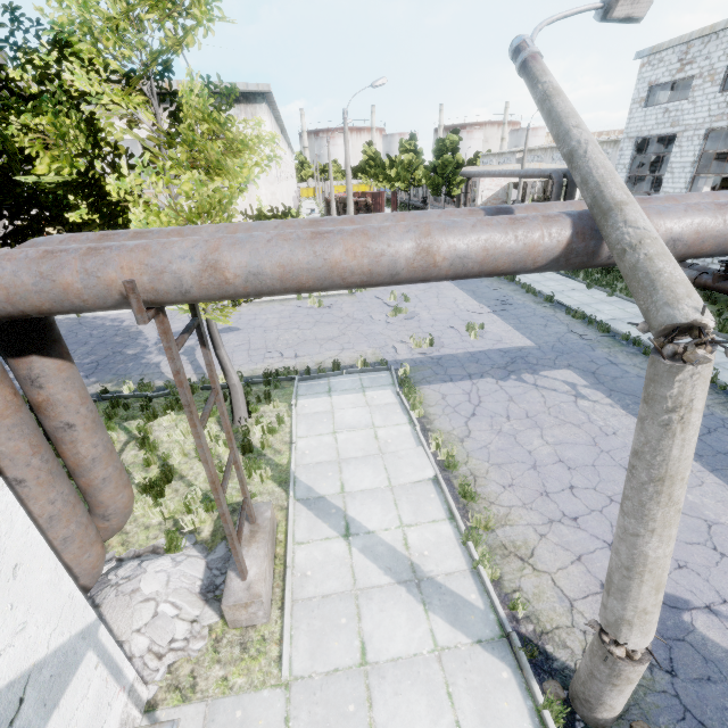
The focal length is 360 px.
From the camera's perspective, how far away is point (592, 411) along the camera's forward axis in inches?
376

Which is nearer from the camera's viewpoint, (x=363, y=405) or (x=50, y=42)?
(x=50, y=42)

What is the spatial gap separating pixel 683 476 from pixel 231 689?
5.70 meters

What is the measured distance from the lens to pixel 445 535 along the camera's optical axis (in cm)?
654

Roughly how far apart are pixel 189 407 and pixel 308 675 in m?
3.92

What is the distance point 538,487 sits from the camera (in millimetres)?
7402

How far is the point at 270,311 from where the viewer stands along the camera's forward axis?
17844mm

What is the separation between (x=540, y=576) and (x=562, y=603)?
0.44 m

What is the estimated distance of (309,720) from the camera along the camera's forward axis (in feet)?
14.5

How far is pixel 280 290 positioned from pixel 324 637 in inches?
194

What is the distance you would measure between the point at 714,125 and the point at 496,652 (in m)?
26.1

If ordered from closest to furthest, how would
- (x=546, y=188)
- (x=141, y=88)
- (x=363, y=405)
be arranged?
1. (x=141, y=88)
2. (x=363, y=405)
3. (x=546, y=188)

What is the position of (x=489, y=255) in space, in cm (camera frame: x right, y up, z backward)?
(117, 102, -340)

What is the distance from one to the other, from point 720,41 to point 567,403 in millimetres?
21827

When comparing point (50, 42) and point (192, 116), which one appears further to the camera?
point (192, 116)

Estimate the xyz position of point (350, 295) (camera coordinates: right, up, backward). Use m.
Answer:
(-0.70, 3.69, -19.53)

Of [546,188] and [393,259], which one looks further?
[546,188]

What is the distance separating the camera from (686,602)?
212 inches

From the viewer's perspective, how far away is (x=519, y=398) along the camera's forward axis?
1022cm

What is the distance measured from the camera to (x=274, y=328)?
51.9 feet

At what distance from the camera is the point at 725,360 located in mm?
11586

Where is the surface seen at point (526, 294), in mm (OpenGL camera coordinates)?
(8162, 3522, -18328)

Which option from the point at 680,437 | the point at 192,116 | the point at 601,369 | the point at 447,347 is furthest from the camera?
the point at 447,347
